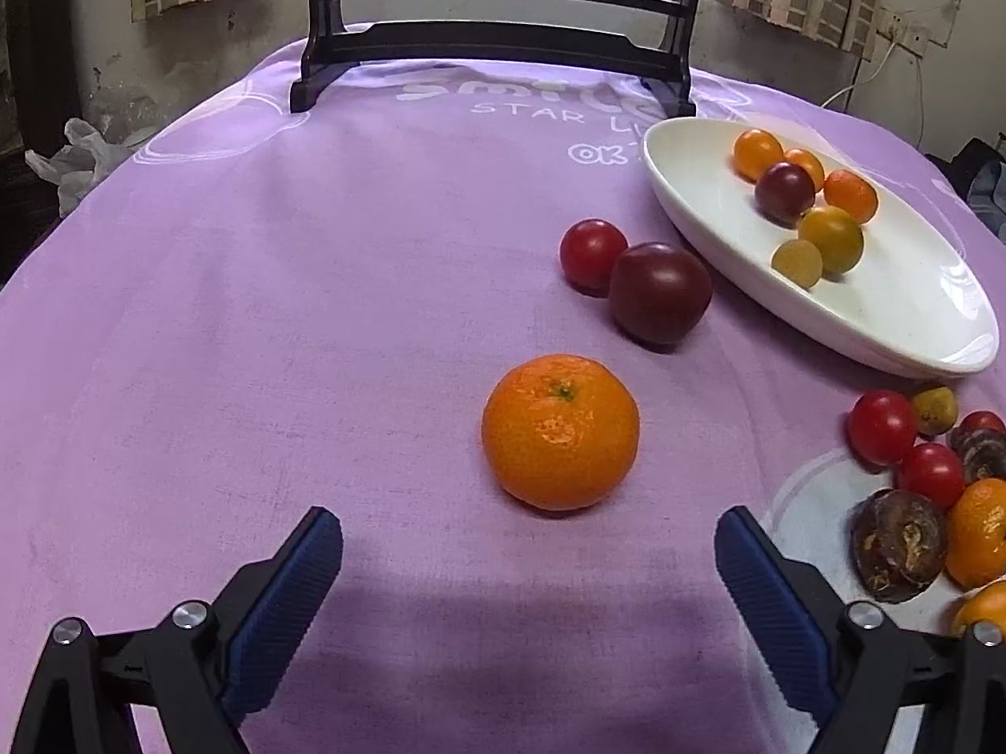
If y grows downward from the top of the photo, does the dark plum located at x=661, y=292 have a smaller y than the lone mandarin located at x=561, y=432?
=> yes
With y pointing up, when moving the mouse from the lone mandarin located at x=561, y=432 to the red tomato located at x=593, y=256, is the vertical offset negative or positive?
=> positive
